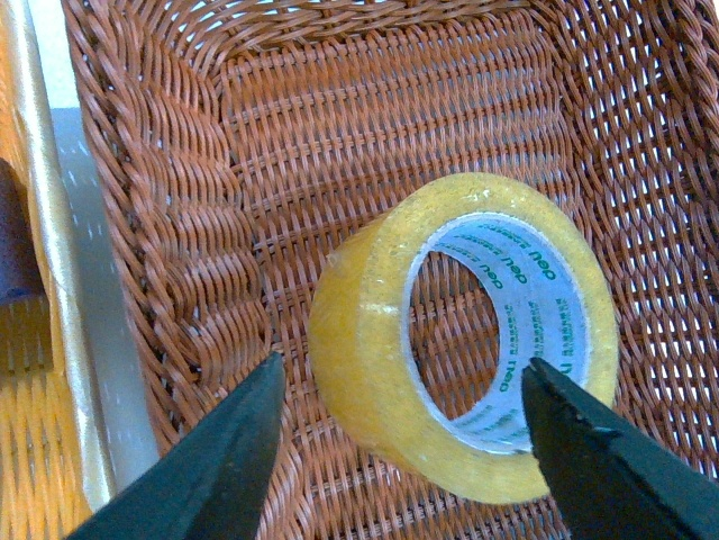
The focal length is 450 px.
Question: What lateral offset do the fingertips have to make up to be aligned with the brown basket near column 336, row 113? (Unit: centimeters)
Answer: left: 1.9 centimeters

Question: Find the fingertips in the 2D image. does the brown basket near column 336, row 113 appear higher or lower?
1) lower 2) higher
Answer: 2

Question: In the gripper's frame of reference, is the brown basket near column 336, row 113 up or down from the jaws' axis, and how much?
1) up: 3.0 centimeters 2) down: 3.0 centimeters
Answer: 1

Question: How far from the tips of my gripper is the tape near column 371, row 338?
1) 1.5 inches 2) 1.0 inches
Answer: 1

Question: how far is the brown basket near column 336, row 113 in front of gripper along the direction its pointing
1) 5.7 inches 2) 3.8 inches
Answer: 1

